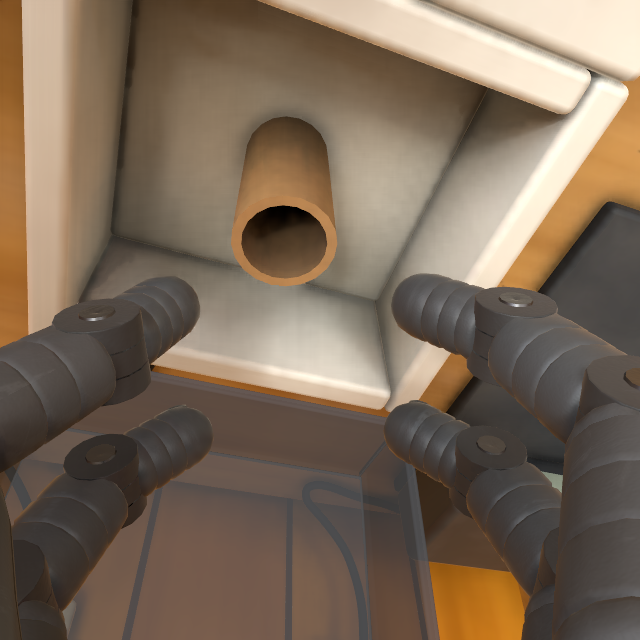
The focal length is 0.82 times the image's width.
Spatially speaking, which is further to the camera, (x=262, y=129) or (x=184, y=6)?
(x=262, y=129)

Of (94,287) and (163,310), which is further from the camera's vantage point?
(94,287)

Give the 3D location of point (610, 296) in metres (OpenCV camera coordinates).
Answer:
(0.146, -0.012, 0.265)

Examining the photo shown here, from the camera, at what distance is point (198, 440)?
0.438 feet

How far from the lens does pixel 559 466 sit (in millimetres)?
352

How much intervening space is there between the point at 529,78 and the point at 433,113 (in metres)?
0.07

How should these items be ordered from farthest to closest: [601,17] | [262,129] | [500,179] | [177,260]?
[177,260], [262,129], [500,179], [601,17]

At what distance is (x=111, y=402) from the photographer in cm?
10.2

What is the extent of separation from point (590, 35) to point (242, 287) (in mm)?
154

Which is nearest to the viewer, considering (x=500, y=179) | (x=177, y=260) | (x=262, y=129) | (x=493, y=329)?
(x=493, y=329)

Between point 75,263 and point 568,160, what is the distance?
0.521 ft

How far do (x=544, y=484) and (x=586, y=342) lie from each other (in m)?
0.04

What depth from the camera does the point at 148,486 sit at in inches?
4.88

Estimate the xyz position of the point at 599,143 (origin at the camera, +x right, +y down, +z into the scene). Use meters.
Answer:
(0.118, -0.075, 0.223)

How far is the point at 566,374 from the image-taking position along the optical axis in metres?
0.09

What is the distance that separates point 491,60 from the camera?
13.1 cm

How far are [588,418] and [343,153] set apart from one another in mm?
156

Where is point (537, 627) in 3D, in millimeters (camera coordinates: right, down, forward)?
(35, 50, 85)

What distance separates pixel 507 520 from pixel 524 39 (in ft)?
0.37

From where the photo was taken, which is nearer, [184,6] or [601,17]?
[601,17]

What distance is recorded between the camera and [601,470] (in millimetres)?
63

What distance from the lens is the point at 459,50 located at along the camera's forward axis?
129 millimetres

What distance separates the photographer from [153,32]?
176 mm
